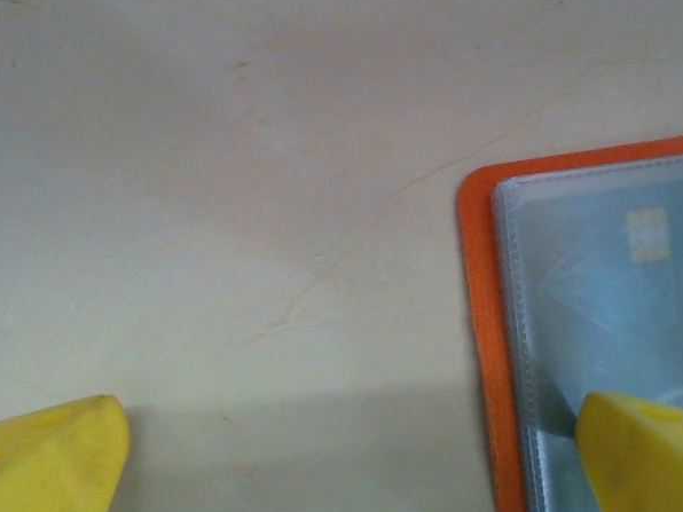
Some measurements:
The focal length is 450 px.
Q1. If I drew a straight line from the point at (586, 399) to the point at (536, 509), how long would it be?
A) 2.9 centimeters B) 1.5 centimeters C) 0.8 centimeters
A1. A) 2.9 centimeters

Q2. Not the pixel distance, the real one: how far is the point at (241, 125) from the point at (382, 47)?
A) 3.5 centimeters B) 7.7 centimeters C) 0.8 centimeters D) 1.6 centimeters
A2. A) 3.5 centimeters

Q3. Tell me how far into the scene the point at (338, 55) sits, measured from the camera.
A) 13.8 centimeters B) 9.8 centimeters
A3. B) 9.8 centimeters

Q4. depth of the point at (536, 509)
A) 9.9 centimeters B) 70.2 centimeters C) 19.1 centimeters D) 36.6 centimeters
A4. A) 9.9 centimeters

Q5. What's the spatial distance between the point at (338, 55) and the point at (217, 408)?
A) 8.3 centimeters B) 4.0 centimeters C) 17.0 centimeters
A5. A) 8.3 centimeters

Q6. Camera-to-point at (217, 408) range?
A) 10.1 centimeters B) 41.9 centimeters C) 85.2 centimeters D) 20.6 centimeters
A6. A) 10.1 centimeters

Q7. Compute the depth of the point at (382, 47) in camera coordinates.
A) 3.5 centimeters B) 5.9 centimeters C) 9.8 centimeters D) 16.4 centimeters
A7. C) 9.8 centimeters

